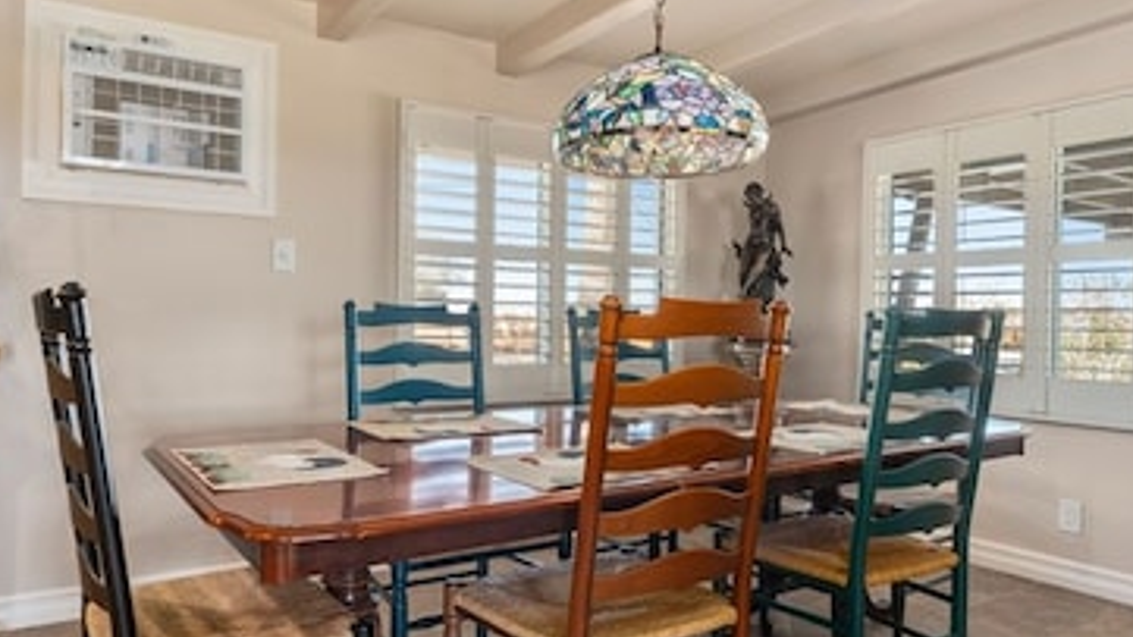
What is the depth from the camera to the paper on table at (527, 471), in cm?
173.7
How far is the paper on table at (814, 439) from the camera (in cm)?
227.0
